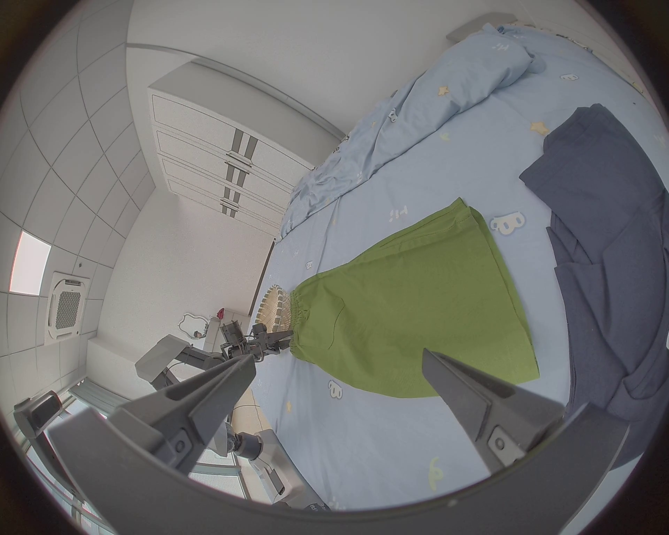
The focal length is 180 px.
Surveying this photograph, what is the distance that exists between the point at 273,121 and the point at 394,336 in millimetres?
1567

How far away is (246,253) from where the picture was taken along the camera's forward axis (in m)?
3.219

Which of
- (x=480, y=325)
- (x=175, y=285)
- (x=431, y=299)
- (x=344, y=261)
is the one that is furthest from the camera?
(x=175, y=285)

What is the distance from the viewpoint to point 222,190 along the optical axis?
1708 mm

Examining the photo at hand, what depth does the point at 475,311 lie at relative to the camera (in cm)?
18.9

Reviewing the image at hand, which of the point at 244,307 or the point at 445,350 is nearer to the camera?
the point at 445,350

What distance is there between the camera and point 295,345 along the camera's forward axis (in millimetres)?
458

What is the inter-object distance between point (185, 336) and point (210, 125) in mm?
3516

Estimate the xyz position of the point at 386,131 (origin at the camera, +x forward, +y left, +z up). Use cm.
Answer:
(46.6, -16.3, 42.2)

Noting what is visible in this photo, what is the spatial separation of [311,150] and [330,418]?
155.3 cm

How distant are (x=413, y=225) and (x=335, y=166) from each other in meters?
0.573

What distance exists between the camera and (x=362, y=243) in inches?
18.02

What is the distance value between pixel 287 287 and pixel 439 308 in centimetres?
67.1

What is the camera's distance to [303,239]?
34.36 inches

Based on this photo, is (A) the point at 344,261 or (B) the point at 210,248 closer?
(A) the point at 344,261

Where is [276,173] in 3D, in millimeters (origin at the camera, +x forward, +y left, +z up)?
(1380, 482, 797)

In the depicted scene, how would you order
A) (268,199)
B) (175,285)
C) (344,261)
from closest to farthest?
(344,261) < (268,199) < (175,285)

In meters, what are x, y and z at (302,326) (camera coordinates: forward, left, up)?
(0.474, 0.086, -0.157)

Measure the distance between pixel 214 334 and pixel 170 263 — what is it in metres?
1.539

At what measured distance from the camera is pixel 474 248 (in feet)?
0.710

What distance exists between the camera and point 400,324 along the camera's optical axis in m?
0.271

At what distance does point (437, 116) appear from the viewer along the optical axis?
0.336 metres

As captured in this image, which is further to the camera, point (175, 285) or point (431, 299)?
point (175, 285)
